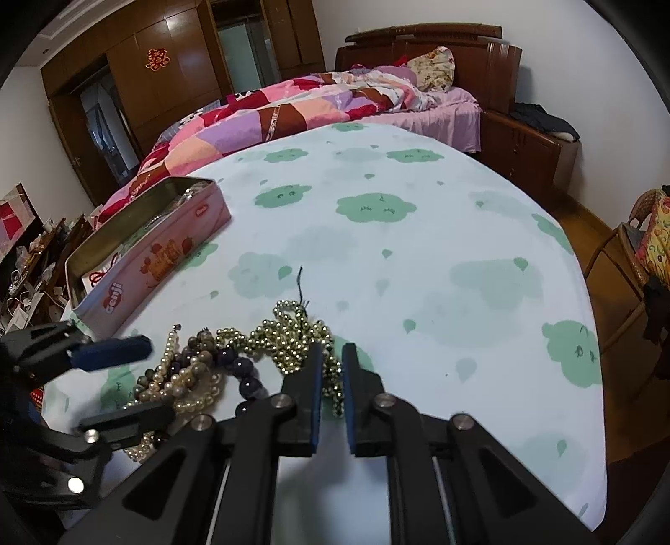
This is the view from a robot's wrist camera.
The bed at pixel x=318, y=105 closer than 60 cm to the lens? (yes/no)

No

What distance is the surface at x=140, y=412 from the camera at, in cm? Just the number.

8.8

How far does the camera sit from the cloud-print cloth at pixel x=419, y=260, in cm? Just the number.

17.1

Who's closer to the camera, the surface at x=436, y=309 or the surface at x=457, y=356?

surface at x=457, y=356

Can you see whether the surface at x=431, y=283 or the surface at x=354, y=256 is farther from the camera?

surface at x=354, y=256

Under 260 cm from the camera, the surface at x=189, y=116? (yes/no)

Yes

